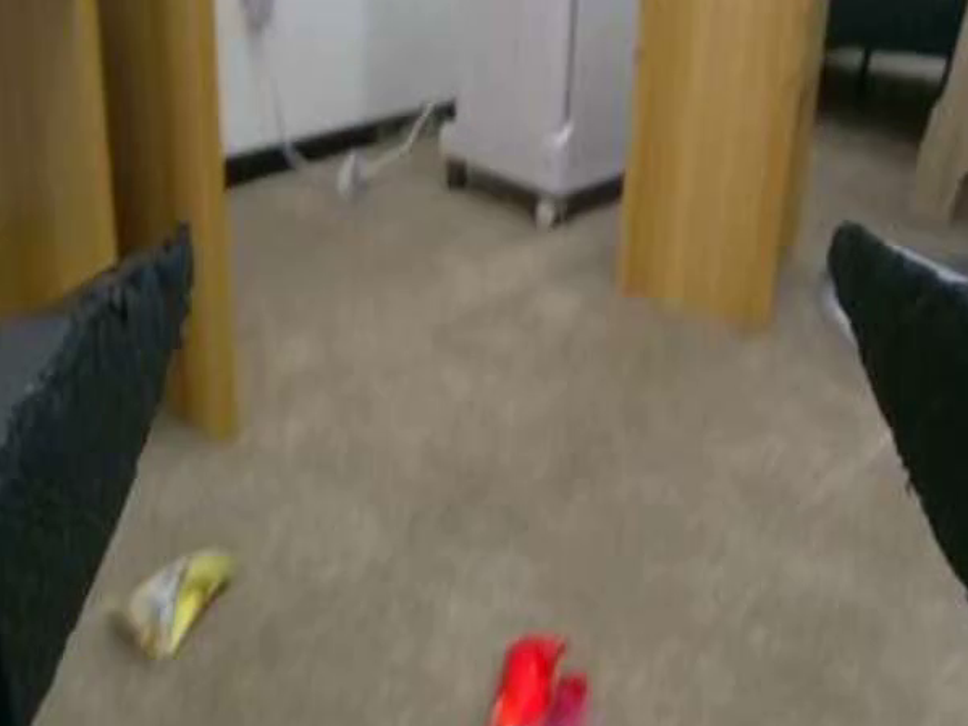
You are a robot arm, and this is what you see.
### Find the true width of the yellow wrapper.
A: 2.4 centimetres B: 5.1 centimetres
B

